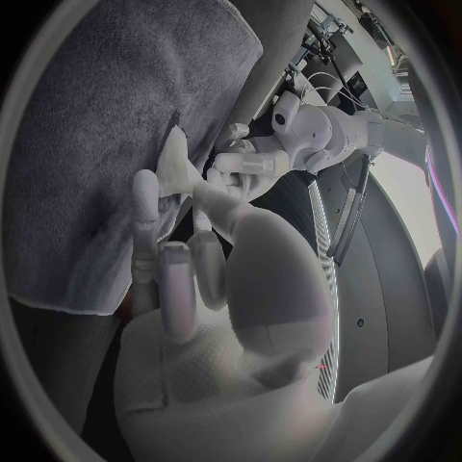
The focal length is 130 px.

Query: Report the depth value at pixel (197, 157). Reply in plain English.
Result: It's about 21.5 cm away.
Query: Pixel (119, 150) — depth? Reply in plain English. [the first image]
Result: 6.2 cm or so.
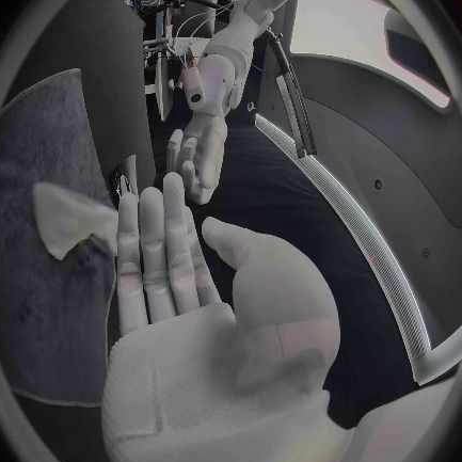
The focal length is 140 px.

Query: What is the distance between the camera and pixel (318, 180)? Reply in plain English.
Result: Its depth is about 128.0 cm.
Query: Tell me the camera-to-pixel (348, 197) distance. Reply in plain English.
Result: It's about 100.7 cm away.
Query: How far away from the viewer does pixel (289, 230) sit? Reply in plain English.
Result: Estimated at 102.3 cm.
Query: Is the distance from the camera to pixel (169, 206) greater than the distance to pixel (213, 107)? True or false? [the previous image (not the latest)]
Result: True.
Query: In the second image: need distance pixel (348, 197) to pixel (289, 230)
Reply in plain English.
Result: Around 63.6 cm, point to point.
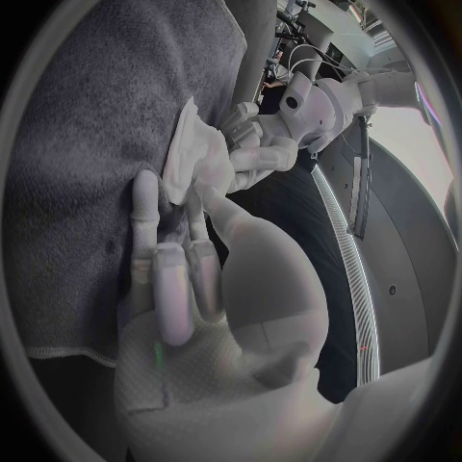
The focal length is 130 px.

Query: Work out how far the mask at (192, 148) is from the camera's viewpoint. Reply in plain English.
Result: Roughly 11.0 cm from the viewpoint.
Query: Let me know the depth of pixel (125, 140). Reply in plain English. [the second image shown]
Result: It's roughly 30.9 cm from the lens.
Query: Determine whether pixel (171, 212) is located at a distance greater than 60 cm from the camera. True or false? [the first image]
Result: False.
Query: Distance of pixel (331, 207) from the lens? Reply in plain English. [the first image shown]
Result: Somewhere near 146.2 cm.
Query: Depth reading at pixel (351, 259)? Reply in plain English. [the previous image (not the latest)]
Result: Approximately 91.2 cm.
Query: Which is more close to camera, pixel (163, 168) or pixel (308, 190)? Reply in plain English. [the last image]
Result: Pixel (163, 168) is closer to the camera.
